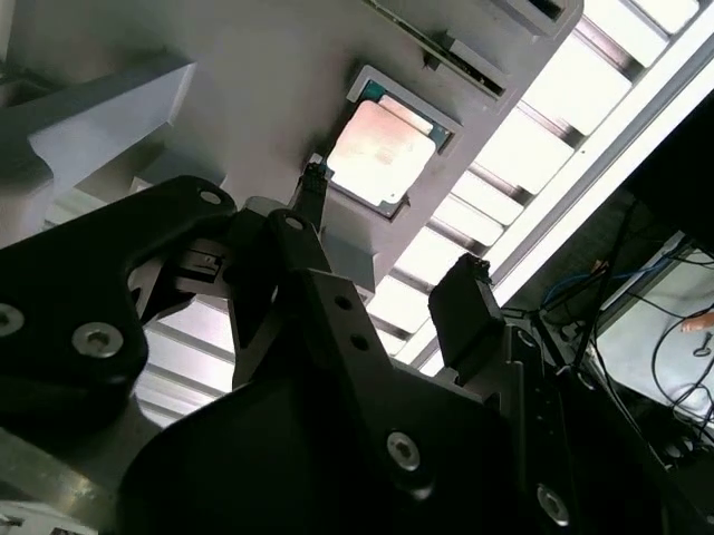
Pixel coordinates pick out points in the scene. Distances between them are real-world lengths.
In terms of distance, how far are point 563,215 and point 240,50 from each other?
197mm

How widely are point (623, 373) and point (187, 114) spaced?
1.485 meters

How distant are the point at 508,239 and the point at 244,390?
0.227 m

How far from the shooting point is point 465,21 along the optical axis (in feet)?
0.647

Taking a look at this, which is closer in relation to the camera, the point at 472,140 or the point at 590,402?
the point at 590,402

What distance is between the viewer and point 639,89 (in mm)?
221

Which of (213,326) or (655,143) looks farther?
(213,326)

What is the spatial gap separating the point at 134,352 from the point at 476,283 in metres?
0.101

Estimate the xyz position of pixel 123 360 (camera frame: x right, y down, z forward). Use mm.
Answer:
(-32, 13, 61)

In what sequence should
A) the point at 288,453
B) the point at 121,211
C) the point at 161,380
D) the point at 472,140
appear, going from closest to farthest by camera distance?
the point at 288,453, the point at 121,211, the point at 472,140, the point at 161,380

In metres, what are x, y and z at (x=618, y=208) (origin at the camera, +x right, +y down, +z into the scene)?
(0.714, -0.153, 1.189)

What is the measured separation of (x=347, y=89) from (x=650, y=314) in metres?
1.299

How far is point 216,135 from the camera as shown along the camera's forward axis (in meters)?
0.225

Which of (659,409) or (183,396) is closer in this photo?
(183,396)

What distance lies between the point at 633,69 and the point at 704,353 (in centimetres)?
143.4

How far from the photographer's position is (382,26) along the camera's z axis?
0.198 metres

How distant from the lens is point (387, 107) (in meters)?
0.206

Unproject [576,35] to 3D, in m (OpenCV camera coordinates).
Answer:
(0.105, -0.109, 0.207)

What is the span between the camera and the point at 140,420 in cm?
6.3

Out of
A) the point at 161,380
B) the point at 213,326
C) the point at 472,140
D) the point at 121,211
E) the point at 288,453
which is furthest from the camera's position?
the point at 161,380

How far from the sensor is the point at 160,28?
0.651 ft

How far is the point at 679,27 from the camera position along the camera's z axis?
0.206m

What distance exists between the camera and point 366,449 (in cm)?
6.1
